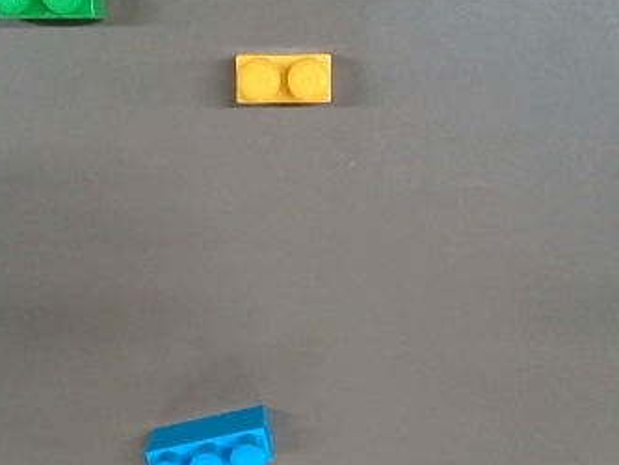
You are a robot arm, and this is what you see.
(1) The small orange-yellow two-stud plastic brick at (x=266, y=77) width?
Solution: 3.1 cm.
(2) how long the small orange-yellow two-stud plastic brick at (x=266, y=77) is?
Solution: 6.0 cm.
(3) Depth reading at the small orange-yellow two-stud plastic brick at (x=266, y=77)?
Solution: 46.3 cm.
